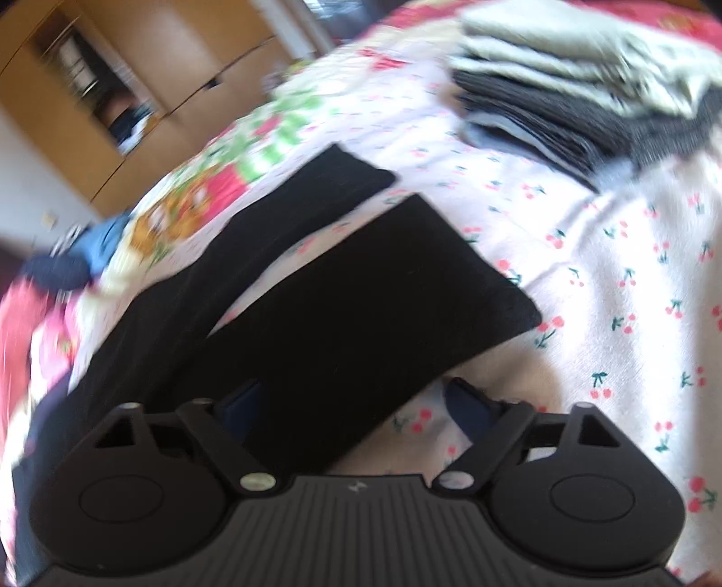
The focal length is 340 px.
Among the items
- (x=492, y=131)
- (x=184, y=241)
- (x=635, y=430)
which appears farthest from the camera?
(x=184, y=241)

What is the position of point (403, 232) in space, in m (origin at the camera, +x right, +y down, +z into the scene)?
(0.026, -0.043, 0.195)

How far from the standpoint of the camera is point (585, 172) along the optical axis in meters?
0.157

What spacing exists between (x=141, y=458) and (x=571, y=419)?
0.348 feet

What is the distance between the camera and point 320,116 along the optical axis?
0.443 m

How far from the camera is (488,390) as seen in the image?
13.2 centimetres

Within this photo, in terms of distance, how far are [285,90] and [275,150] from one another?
48.7 cm

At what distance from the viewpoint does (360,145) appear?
320mm

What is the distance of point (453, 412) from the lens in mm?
123

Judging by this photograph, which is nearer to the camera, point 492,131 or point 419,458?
point 419,458

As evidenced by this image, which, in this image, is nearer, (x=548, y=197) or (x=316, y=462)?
(x=316, y=462)

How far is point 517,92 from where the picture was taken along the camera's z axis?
170 mm

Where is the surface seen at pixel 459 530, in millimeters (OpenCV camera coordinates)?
(16, 35, 42)

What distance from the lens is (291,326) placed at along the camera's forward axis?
0.191 meters

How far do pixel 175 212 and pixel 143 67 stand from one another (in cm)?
176.5

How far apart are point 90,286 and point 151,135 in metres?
1.526

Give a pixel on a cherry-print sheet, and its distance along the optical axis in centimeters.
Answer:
[631, 271], 12.3 centimeters

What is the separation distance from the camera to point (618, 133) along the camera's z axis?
11.6 centimetres
